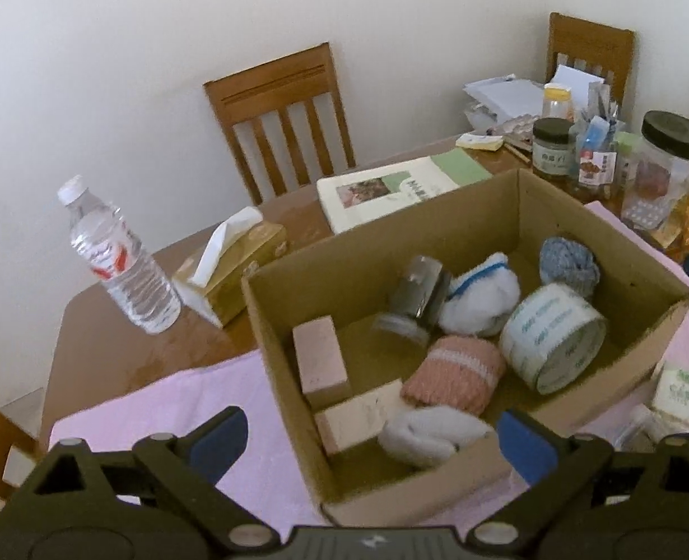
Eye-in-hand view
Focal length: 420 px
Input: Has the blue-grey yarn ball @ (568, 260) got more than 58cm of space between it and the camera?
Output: No.
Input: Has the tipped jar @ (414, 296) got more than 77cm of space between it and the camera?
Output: No.
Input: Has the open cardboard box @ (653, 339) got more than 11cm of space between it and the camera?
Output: Yes.
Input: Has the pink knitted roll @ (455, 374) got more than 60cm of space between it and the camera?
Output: No.
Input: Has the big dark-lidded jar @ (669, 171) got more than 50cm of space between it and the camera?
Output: No.
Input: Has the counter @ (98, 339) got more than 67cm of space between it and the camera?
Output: No.
